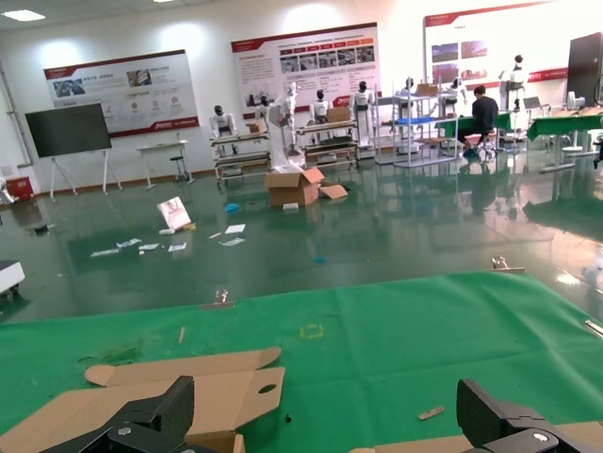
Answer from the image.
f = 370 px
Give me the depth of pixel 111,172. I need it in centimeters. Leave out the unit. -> 672.5
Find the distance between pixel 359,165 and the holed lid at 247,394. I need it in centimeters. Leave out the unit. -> 649.8
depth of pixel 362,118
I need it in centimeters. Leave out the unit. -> 674.0
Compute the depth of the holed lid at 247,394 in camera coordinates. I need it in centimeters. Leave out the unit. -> 46.1
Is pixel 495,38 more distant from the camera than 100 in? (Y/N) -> Y
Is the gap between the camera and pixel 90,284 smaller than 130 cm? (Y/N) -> N
